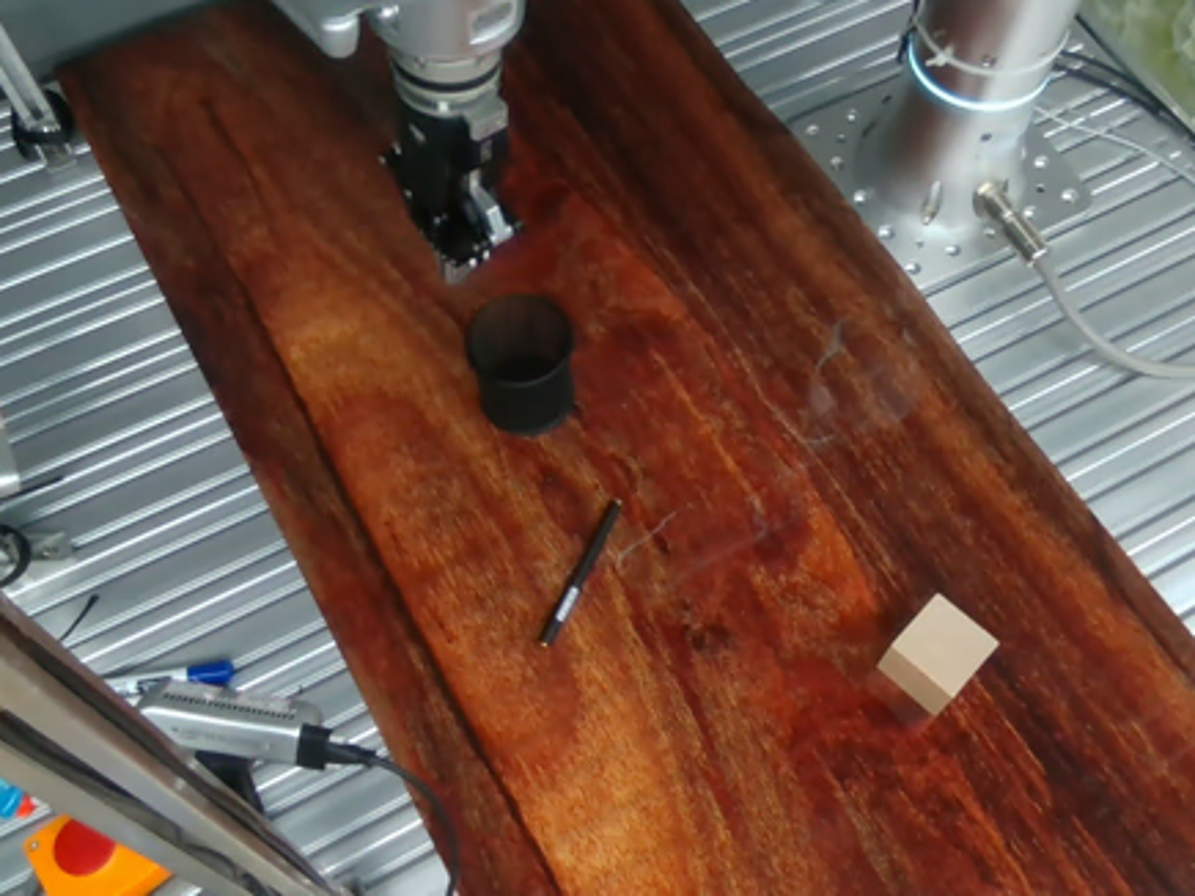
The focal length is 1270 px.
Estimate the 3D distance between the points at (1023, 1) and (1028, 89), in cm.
11.1
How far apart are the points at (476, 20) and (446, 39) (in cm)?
2.1
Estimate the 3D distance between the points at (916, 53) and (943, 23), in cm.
6.3
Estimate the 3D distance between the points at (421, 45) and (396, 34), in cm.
1.6
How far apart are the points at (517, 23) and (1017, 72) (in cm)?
47.0
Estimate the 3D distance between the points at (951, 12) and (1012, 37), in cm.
5.2
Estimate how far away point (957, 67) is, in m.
1.050
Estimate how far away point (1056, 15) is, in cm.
99.3
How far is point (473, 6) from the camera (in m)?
0.727
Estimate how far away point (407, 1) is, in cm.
72.1
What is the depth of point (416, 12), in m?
0.726
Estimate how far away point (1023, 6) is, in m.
0.976
